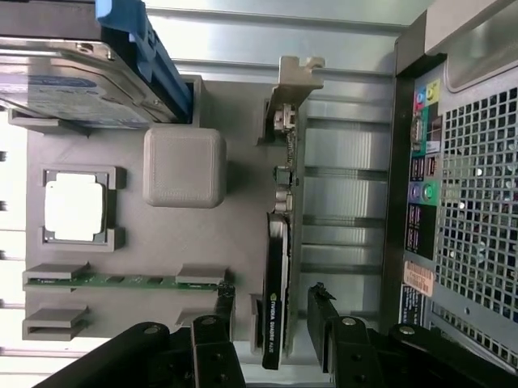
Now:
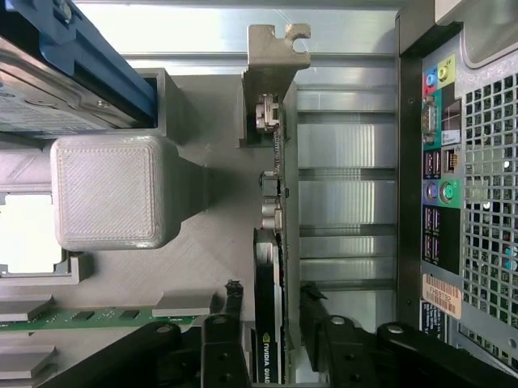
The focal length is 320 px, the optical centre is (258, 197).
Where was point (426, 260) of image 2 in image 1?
[408, 250]
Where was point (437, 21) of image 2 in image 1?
[426, 52]
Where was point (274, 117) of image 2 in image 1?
[291, 122]
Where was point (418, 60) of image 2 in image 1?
[411, 80]
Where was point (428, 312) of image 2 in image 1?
[408, 294]
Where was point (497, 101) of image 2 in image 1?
[467, 120]
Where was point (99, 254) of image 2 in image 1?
[130, 228]
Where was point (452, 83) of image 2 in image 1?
[437, 102]
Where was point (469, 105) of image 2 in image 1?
[448, 121]
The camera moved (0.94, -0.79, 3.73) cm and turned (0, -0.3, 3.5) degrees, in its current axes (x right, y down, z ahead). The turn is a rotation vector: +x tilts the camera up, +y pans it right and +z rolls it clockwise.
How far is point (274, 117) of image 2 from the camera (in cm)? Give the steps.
In image 1: (291, 122)
Lens distortion: small
Corrected for the turn = (291, 122) rotated by (0, 0.3, -3.5) degrees = (288, 120)
Disparity in x = 288 - 274 = 14 px
Pixels from centre = 288 - 258 = 30 px
Depth = (focal length * move right - pixels from centre * move ahead) / disparity = (320 * 0.94 - 30 * 3.73) / 14 = (300.8 - 111.9) / 14 = 188.9 / 14 = 13.5 cm
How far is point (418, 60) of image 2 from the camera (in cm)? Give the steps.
In image 1: (411, 80)
Lens distortion: small
Corrected for the turn = (411, 80) rotated by (0, 0.3, -3.5) degrees = (406, 71)
Disparity in x = 406 - 418 = -12 px
Pixels from centre = 406 - 258 = 148 px
Depth = (focal length * move right - pixels from centre * move ahead) / disparity = (320 * 0.94 - 148 * 3.73) / (-12) = (300.8 - 552.04) / (-12) = -251.24 / (-12) = 20.9 cm
